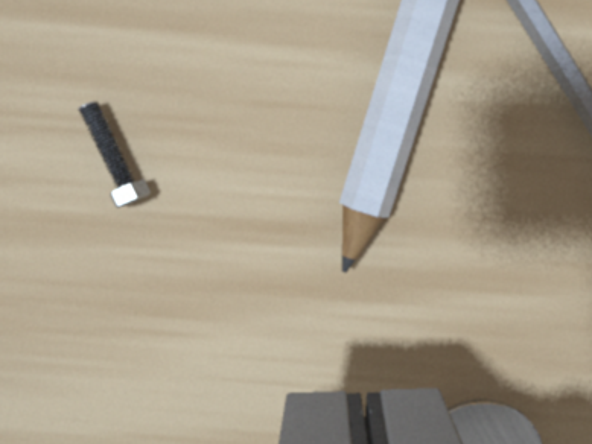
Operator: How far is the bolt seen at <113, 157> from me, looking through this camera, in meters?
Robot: 0.115 meters or so.
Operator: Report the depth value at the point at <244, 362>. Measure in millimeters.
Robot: About 123 millimeters from the camera.
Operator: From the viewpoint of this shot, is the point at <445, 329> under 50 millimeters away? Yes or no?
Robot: No.
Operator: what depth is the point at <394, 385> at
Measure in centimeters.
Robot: 12.2 centimeters.
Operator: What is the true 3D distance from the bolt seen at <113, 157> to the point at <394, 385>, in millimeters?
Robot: Best guess: 68 millimeters.
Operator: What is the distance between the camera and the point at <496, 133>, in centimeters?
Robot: Approximately 11.5 centimeters.
